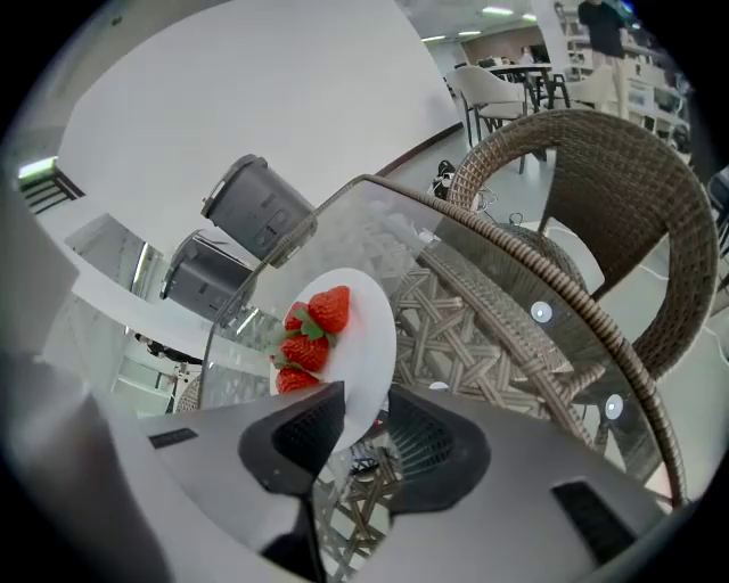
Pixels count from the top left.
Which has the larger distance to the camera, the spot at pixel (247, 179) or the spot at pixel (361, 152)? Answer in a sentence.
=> Between the spot at pixel (247, 179) and the spot at pixel (361, 152), the object deeper in the scene is the spot at pixel (361, 152).
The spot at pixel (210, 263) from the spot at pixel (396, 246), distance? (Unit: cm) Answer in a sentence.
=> The distance separating the spot at pixel (210, 263) and the spot at pixel (396, 246) is roughly 155.0 centimetres.
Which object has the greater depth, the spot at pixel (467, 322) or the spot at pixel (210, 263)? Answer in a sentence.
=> Of the spot at pixel (467, 322) and the spot at pixel (210, 263), the more remote from the camera is the spot at pixel (210, 263).
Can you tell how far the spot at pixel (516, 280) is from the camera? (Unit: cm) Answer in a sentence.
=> Seen from the camera, the spot at pixel (516, 280) lies at a depth of 9.9 centimetres.
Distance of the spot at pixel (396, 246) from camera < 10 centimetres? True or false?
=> False.
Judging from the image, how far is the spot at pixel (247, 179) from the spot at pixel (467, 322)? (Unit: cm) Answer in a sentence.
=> The distance from the spot at pixel (247, 179) to the spot at pixel (467, 322) is 129.2 centimetres.
